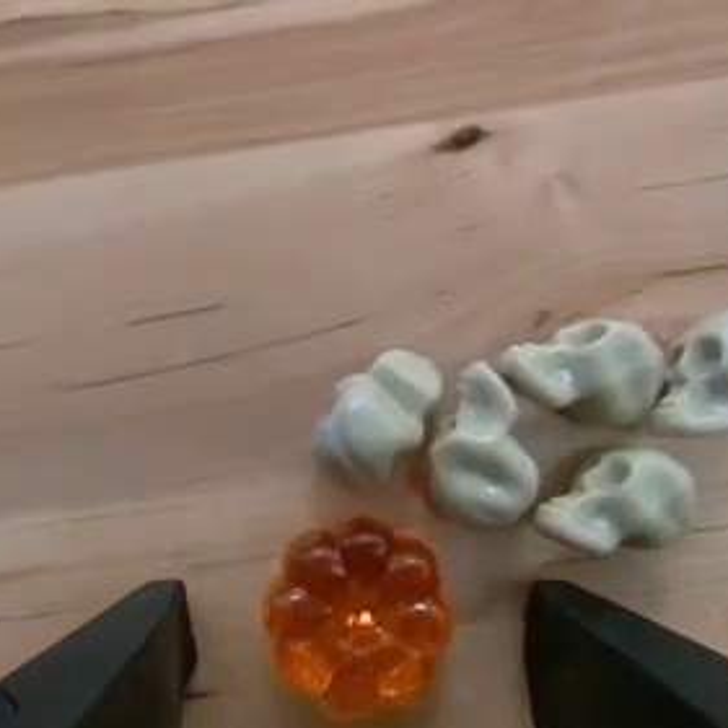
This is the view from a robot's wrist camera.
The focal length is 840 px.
**I'm wondering whether the tiny orange pumpkin is less wide than 0.44 in. True or false?**
false

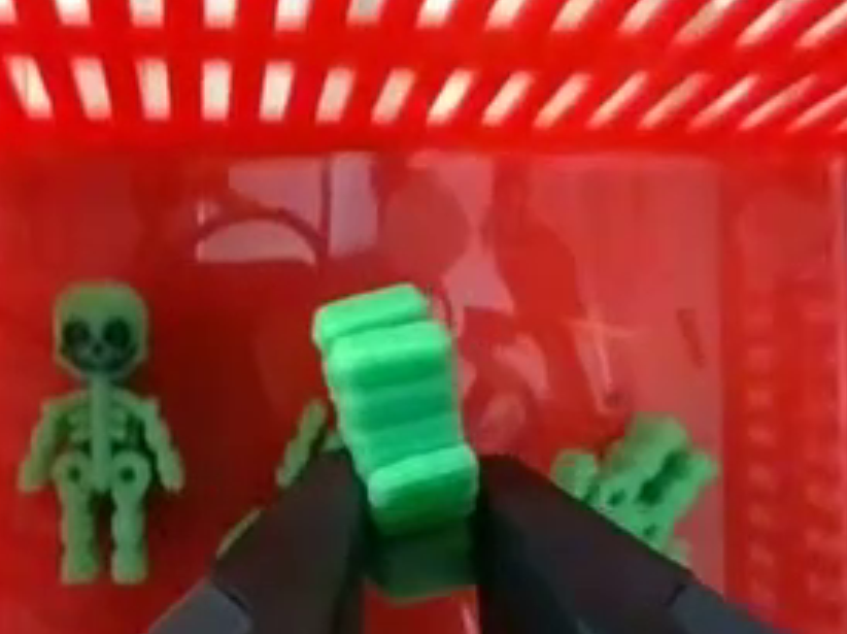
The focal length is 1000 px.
**I'm wondering whether the green trinket is less wide than 1 in. True or false?**
true

